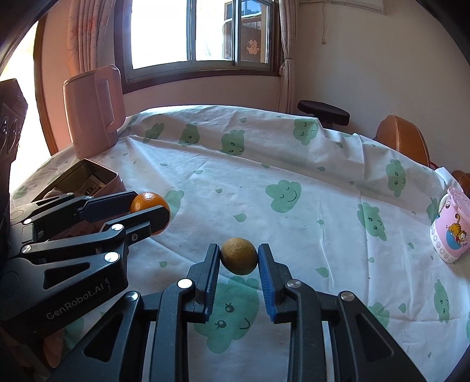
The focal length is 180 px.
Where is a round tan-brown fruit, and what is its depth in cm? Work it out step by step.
Pixel: (238, 256)
Edge pixels: (238, 274), (239, 237)
Apparent size = √((239 - 238)² + (274 - 237)²) = 37 px
Actual size ≈ 2.5 cm
Distance = focal length · actual size / apparent size = 180 · 2.5 / 37 = 12.2 cm
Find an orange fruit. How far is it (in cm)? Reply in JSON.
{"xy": [147, 199], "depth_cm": 13.4}
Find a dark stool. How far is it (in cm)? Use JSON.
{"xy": [328, 114], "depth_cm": 148.1}
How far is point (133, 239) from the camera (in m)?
0.10
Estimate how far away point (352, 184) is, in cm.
23.3
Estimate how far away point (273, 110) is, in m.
2.01
